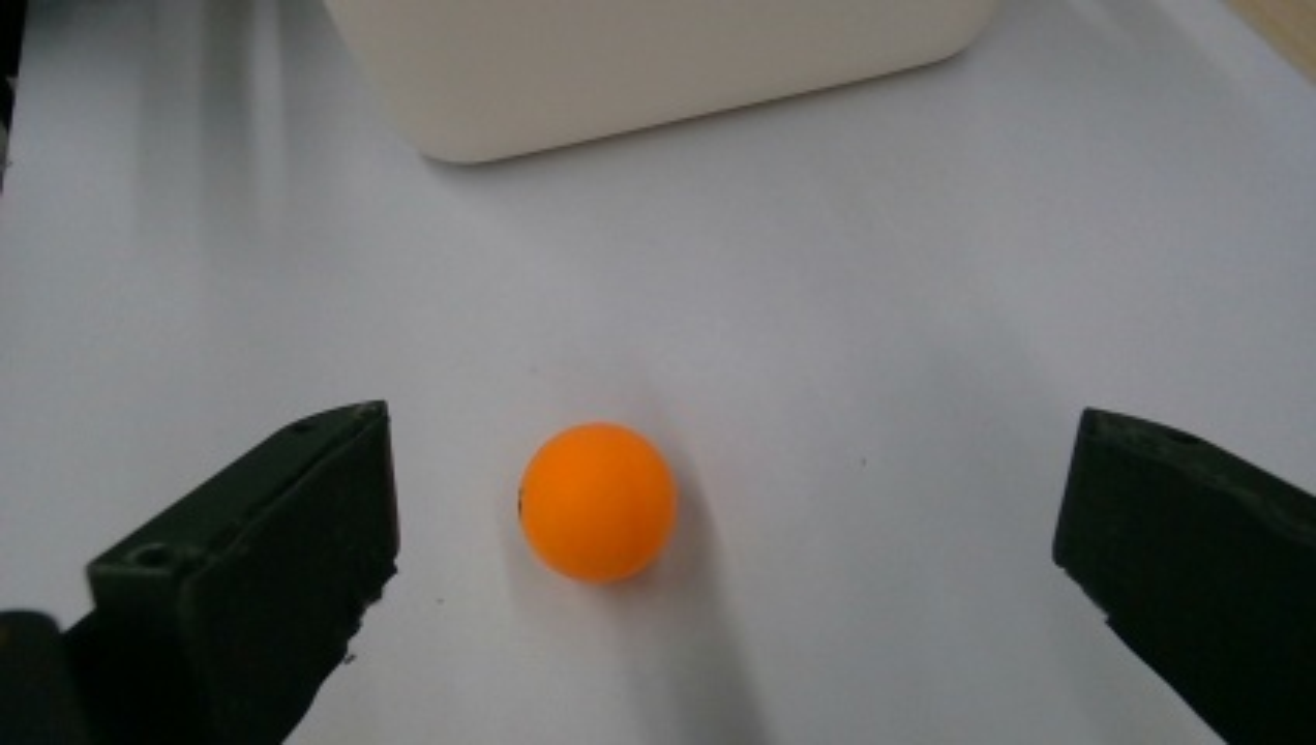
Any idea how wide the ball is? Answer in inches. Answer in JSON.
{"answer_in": 1.5}
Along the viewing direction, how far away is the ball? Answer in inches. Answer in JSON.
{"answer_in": 6.3}
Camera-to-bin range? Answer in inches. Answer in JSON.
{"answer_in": 8.9}
